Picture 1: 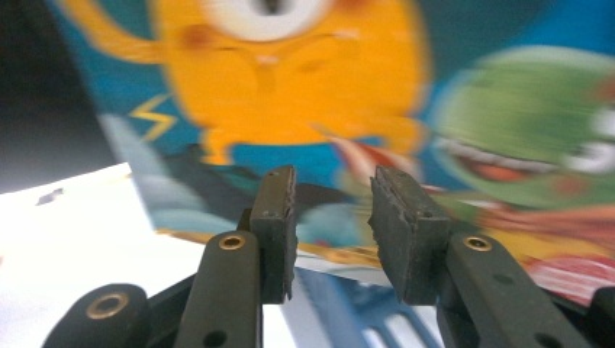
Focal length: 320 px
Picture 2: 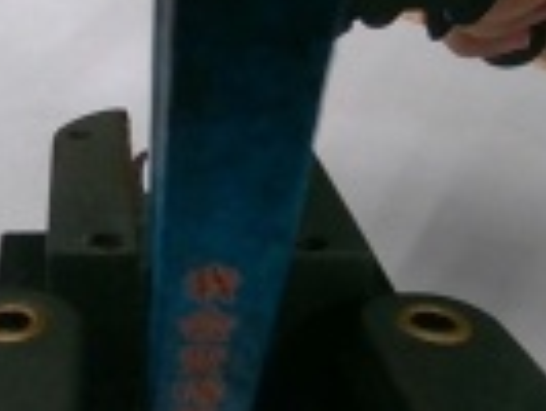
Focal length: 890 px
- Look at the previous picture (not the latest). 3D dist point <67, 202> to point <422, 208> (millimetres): 394
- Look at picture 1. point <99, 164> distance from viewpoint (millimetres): 1021
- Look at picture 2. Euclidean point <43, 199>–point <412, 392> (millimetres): 326
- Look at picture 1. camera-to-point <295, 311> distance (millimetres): 238
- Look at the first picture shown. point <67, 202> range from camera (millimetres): 341
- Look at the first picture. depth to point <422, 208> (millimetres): 75
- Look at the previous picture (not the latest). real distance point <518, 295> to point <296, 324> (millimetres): 204
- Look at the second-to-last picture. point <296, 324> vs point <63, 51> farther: point <63, 51>
